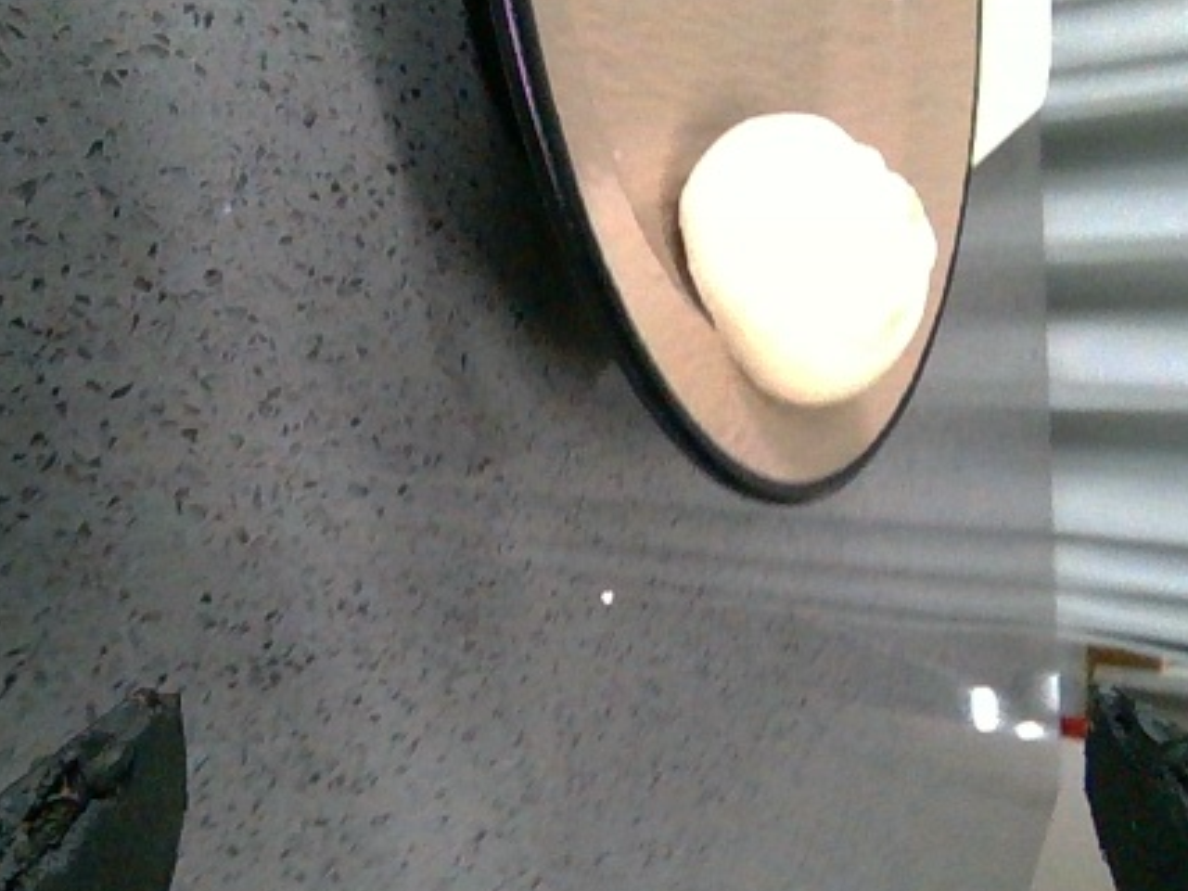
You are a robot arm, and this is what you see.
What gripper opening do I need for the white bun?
0.054 m.
